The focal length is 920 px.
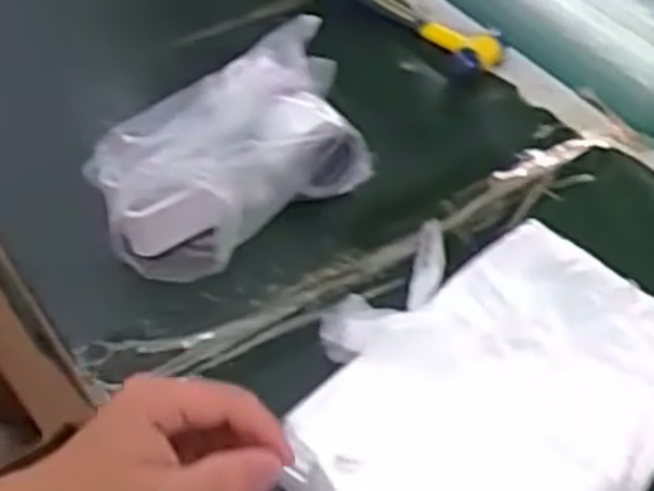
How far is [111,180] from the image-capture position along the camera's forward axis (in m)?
0.60

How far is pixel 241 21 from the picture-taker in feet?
2.60

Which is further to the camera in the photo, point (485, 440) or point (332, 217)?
point (332, 217)

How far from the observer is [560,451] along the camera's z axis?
1.514ft

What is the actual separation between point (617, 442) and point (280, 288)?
0.756ft

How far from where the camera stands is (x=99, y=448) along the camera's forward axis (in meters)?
0.42

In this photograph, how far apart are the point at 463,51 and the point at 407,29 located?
58mm

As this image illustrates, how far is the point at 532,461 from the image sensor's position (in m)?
0.46

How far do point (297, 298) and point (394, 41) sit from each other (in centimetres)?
28.9

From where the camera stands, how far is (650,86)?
8.010 feet

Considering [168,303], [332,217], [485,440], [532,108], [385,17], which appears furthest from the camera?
[385,17]

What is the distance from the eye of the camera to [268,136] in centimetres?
61.2

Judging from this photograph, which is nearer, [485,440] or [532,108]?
[485,440]

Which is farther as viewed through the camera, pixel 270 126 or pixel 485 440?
pixel 270 126

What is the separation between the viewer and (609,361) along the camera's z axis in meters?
0.49

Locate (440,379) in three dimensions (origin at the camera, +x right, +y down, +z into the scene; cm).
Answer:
(6.0, 7.1, 48.0)

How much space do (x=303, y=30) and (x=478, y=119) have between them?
164 mm

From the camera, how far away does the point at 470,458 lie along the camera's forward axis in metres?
0.46

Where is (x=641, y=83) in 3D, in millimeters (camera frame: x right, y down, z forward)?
(827, -428, 2360)

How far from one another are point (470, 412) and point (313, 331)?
5.25 inches

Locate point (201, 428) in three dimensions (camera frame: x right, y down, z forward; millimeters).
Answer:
(-57, 83, 420)

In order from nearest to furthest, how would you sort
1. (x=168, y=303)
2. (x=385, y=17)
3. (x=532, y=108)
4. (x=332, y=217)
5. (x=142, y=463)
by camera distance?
1. (x=142, y=463)
2. (x=168, y=303)
3. (x=332, y=217)
4. (x=532, y=108)
5. (x=385, y=17)

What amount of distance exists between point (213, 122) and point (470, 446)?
0.930 feet
